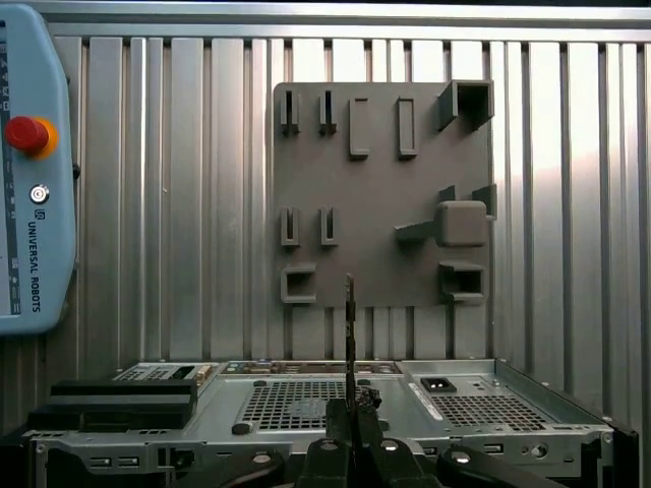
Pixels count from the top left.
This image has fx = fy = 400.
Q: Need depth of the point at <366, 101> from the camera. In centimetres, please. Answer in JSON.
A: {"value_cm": 38.1}
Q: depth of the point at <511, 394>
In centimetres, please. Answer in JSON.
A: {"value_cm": 32.9}
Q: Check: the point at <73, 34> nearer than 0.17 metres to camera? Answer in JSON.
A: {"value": false}
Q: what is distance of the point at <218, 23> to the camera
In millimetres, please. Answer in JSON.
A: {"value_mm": 392}
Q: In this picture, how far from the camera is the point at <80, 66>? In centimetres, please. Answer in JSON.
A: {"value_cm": 38.7}
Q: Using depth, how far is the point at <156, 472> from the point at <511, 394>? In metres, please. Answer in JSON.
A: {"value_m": 0.269}
